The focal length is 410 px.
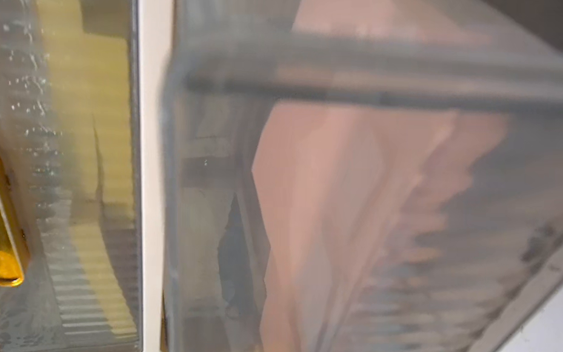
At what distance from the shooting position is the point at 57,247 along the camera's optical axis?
0.492ft

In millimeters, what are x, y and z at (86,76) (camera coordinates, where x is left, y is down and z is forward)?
(58, -26, 123)

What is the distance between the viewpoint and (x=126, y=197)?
0.147 metres

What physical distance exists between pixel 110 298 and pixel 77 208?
0.047 m

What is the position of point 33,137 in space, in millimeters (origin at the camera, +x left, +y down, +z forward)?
(79, -11, 128)

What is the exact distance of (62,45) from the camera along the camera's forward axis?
0.117 m

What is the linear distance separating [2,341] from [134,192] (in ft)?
0.309

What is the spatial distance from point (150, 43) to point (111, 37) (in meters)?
0.011

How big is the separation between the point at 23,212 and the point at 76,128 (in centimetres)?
3.8

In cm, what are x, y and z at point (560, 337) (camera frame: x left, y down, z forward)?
(-11.3, 6.2, 16.3)

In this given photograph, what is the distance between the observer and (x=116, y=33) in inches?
4.67

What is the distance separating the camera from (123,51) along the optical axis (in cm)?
12.2

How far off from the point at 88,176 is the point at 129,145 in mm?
19

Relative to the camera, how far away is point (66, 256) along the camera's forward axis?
15.3 centimetres

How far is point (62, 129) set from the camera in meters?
0.129

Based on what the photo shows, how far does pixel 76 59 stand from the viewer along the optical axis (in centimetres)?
12.0

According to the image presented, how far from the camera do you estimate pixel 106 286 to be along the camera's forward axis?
16.5 cm
